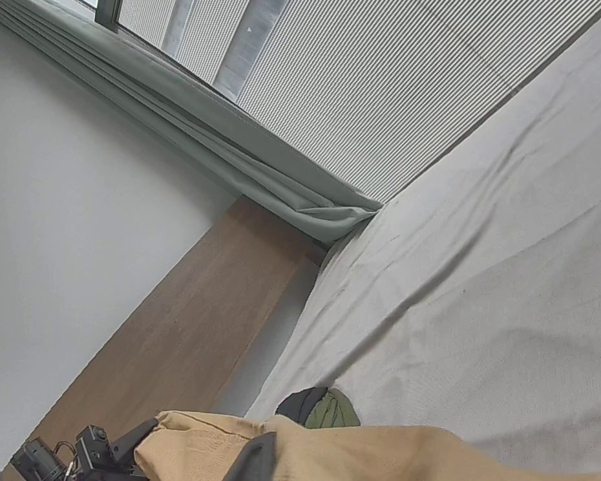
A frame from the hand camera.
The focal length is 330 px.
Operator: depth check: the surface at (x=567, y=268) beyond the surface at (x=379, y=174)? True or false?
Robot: False.
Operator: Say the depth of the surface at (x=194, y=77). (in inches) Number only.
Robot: 54.7
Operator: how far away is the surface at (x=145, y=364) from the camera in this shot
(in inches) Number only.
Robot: 36.7
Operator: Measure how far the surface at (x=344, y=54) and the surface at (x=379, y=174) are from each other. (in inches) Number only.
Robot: 18.7
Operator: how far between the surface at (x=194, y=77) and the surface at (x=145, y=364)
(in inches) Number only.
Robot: 47.6
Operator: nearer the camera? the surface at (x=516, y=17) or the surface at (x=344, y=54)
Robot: surface at (x=516, y=17)
